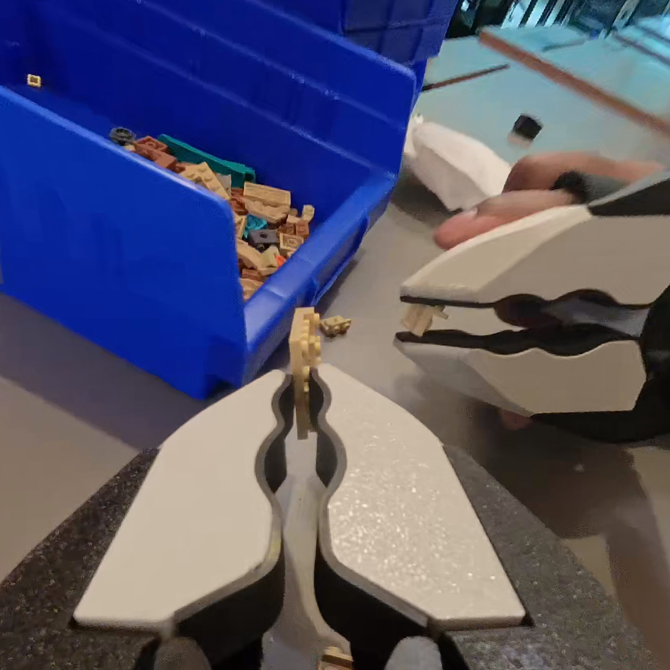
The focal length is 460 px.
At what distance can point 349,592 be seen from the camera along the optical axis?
6.3 cm

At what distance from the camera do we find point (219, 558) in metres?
0.07

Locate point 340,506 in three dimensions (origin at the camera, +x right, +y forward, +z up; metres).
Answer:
(0.001, 0.077, -0.031)

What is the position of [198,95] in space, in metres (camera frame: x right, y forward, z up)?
(-0.094, 0.330, 0.154)

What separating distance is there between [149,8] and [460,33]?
378.6 centimetres

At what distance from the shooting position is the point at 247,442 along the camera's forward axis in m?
0.09

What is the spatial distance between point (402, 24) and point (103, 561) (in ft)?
1.32

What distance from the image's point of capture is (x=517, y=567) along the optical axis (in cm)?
6.8

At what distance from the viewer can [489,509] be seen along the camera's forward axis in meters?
0.08

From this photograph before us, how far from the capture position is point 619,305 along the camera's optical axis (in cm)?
15.7

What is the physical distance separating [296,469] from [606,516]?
16.4 cm

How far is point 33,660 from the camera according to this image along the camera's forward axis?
1.96 inches

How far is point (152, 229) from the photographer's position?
0.468ft

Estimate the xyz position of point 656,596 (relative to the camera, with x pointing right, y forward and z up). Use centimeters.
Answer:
(14.7, 20.6, -12.2)

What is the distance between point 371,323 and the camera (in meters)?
0.29

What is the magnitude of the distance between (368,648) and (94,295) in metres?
0.16
